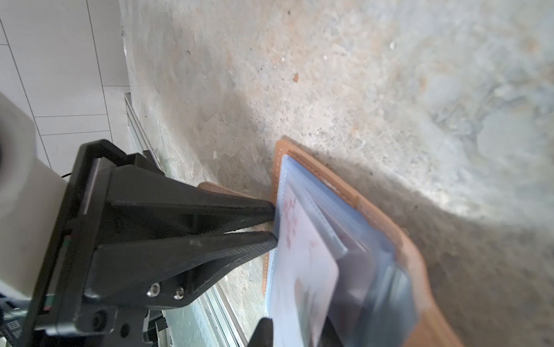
What's the depth to pixel (118,330)? Roughly is fine. Tell me briefly. Roughly 14 centimeters from the viewpoint.
Which of the two, pixel (172,68) or pixel (304,43), is further from the camera? Tell me briefly. That would be pixel (172,68).
So how much further back is pixel (190,7) than pixel (375,61), then? Roughly is fine. Tell me briefly. Close to 12 centimeters.
